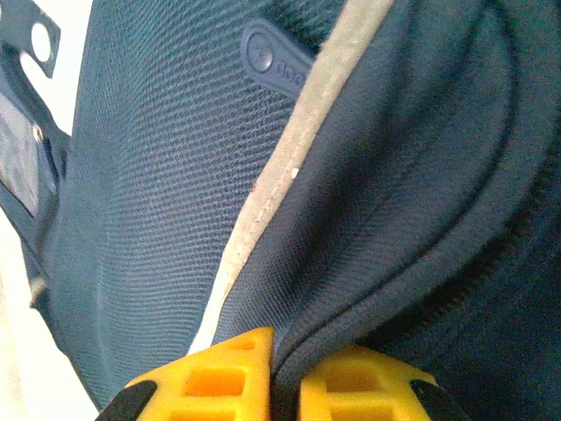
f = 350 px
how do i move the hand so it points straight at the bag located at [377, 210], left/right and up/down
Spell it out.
Right: two centimetres, then up: four centimetres
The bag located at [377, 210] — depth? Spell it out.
Eight centimetres
